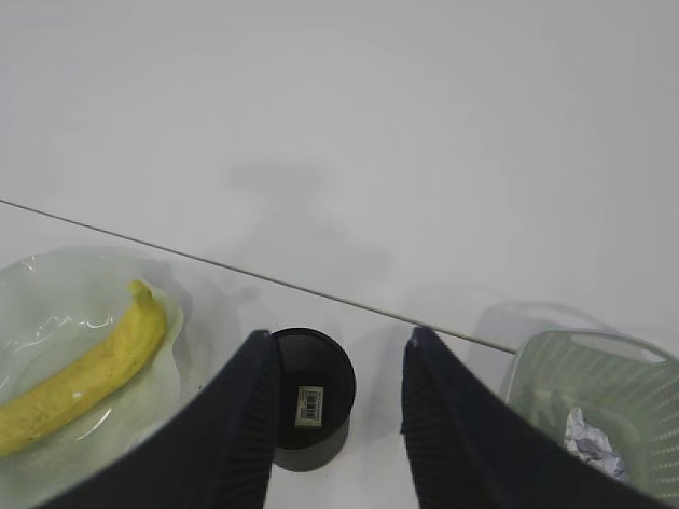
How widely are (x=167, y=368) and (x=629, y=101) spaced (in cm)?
60.0

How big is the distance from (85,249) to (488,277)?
40.8cm

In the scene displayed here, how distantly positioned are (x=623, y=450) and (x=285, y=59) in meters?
0.565

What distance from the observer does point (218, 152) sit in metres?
0.605

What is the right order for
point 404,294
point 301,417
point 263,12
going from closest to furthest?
point 301,417 → point 404,294 → point 263,12

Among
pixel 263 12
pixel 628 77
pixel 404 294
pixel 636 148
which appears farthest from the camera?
pixel 263 12

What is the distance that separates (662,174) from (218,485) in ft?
2.129

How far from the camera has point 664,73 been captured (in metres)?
0.662

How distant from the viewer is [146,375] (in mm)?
469

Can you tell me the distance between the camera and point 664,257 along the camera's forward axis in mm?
536

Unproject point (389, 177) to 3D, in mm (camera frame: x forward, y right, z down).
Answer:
(587, 56, -86)

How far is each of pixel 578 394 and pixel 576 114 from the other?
341 mm

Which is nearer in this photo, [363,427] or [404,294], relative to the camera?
[363,427]

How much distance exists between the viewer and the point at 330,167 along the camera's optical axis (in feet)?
1.950

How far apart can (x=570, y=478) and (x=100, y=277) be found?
479 mm

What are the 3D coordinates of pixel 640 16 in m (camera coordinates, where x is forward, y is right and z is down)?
(0.717, 0.413, -0.326)

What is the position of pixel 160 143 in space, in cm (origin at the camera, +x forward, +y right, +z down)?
(61.1, -20.8, -12.8)

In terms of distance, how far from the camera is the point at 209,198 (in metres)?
0.574

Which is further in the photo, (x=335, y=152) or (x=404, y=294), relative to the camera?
(x=335, y=152)

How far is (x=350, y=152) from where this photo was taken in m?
0.605

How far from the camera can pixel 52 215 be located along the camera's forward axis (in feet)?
1.851

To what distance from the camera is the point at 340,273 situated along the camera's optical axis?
53.0 cm

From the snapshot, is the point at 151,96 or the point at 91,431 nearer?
the point at 91,431
